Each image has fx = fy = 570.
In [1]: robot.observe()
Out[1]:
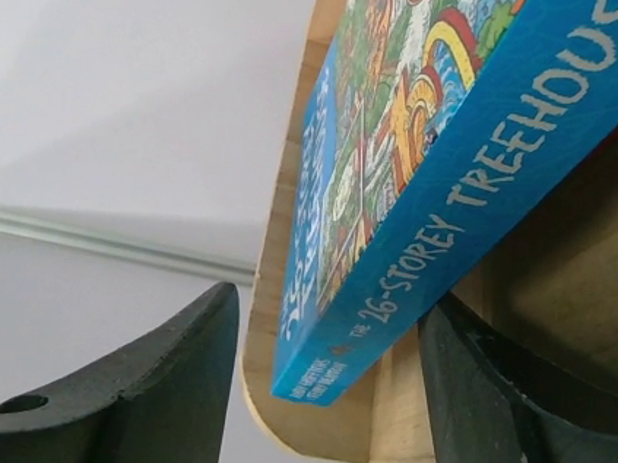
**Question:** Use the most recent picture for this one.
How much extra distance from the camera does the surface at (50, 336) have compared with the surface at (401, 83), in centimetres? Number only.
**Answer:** 68.4

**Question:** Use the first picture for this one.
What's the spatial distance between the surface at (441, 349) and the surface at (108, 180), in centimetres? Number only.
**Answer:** 61.4

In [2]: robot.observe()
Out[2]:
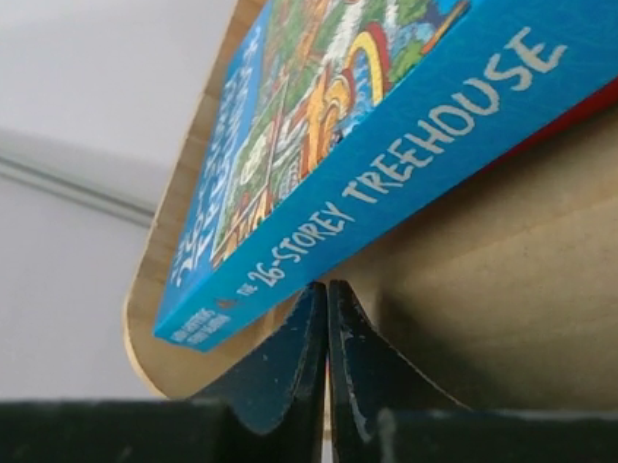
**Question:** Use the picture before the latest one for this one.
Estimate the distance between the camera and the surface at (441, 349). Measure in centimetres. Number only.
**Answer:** 11.5

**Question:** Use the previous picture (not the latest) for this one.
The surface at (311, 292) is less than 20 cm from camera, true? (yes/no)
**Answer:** Yes

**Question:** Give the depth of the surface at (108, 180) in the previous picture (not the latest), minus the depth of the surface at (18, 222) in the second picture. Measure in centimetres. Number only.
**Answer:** -11.7

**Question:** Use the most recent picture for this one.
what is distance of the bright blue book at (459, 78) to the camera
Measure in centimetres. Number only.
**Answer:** 7.4

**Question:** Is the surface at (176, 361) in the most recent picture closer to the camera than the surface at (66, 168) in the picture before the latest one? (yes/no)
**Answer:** Yes

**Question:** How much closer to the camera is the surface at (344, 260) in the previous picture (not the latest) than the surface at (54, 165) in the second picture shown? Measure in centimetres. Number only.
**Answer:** 65.8

